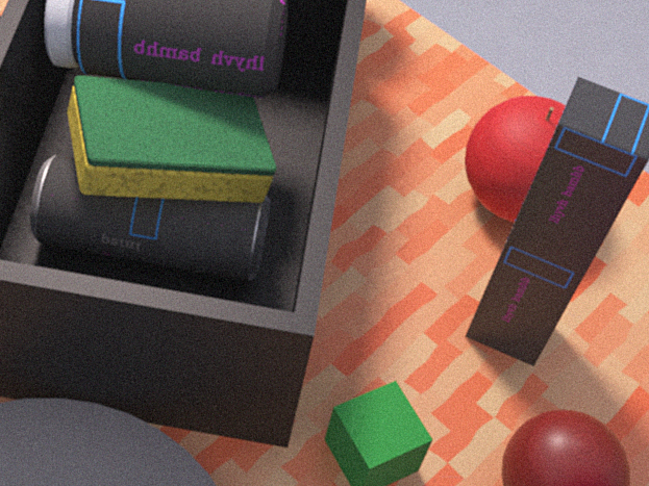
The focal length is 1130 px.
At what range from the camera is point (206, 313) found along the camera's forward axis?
0.531 m

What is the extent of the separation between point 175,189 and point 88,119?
6.1cm

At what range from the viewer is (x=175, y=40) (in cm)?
63.0

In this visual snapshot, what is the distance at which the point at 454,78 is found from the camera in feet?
2.673

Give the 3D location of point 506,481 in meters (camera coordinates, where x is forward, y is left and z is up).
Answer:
(0.595, -0.096, -0.125)

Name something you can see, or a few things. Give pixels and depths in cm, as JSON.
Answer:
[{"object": "jar", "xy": [170, 31], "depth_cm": 62.9}, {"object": "can", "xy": [148, 226], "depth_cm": 64.5}, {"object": "sponge", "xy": [168, 142], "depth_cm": 62.3}, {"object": "ball", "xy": [564, 460], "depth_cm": 57.3}]

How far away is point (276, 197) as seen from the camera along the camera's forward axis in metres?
0.726

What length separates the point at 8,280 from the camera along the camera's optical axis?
527mm

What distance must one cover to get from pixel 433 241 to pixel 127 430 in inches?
9.27

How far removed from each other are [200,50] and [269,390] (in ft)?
0.641

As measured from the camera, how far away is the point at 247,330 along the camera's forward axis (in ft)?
1.754

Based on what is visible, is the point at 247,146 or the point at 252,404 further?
the point at 247,146

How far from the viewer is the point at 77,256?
2.231 feet

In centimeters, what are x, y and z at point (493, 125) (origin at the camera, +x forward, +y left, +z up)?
(70.2, -10.4, 7.3)

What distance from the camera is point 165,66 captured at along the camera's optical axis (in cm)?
64.0

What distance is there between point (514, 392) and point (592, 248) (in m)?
0.123
